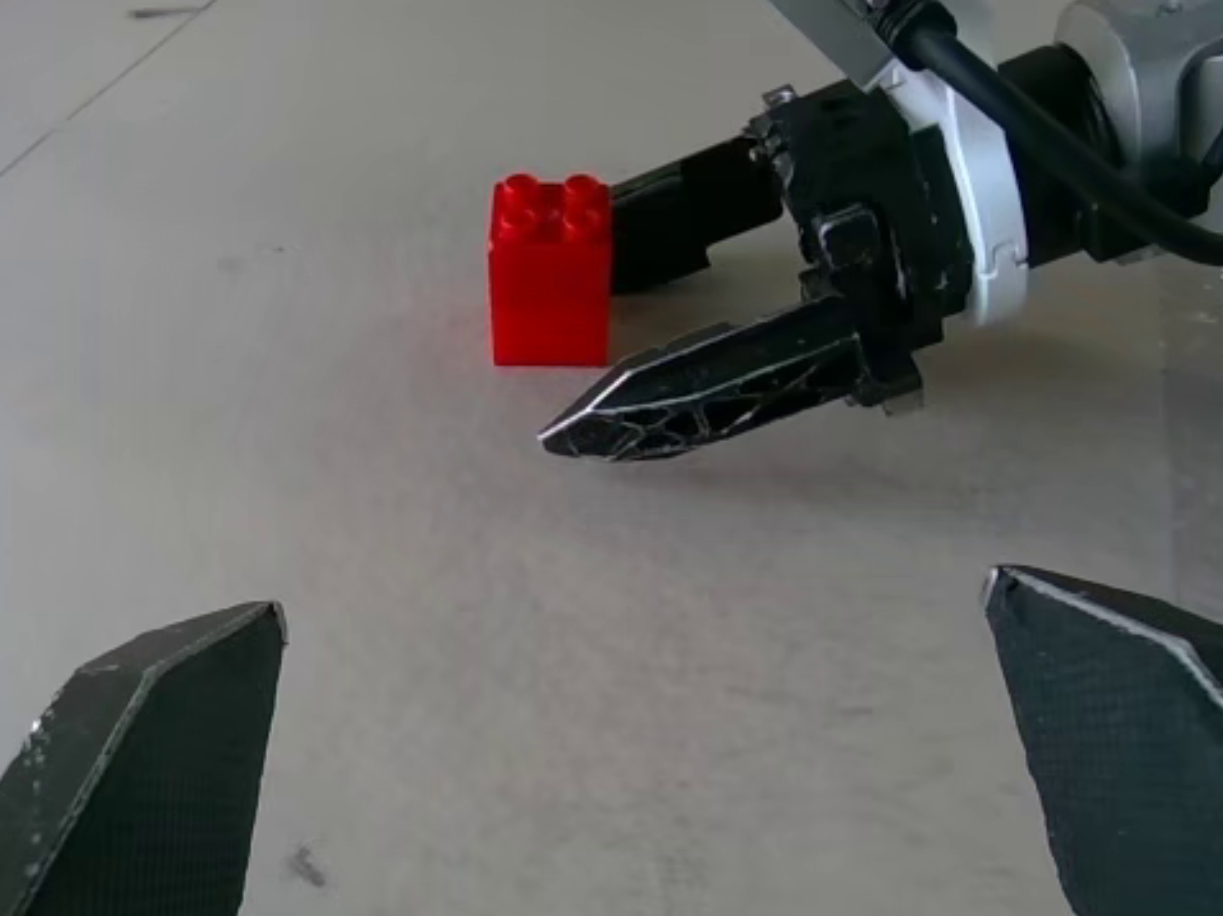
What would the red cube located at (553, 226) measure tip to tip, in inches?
1.8in.
